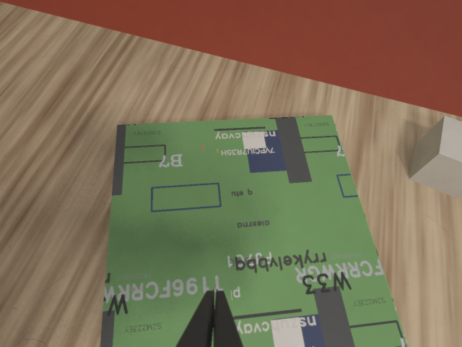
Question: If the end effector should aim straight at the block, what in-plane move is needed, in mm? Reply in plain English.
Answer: Centering the claw on the block means moving it 151 millimeters to the right and 60 millimeters up.

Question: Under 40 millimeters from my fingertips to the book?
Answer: nope

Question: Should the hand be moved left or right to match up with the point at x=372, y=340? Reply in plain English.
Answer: To reach the point at x=372, y=340, the hand has to go right.

